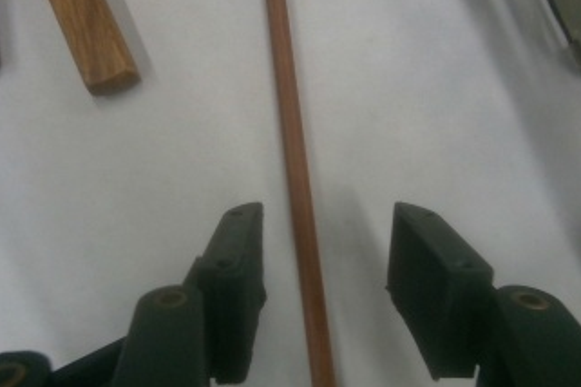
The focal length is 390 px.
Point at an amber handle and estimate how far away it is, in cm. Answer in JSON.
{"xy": [100, 51], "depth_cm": 11.8}
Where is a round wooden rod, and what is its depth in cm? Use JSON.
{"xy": [303, 210], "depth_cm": 12.7}
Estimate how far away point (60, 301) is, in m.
0.129
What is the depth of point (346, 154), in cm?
12.7
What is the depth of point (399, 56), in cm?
12.7
